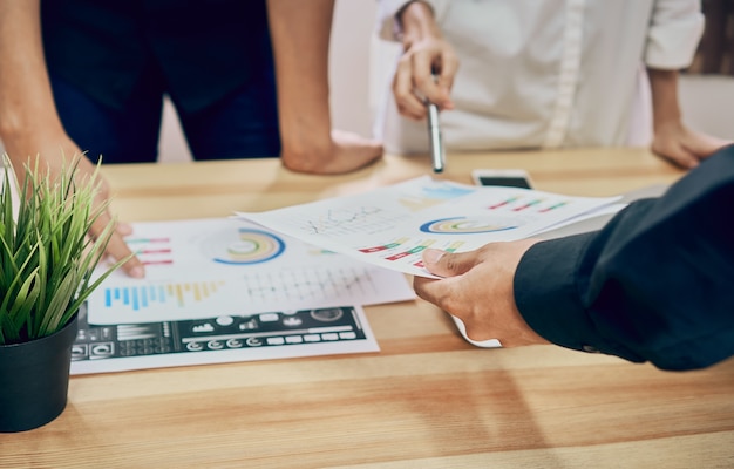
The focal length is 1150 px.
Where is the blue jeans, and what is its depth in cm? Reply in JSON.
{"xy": [199, 128], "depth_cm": 163.9}
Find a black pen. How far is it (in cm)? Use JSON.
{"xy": [435, 137], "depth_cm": 140.0}
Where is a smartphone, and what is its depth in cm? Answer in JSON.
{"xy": [502, 177], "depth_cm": 148.1}
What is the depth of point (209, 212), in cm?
136.5
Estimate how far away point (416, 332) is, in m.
1.145
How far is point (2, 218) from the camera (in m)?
0.993
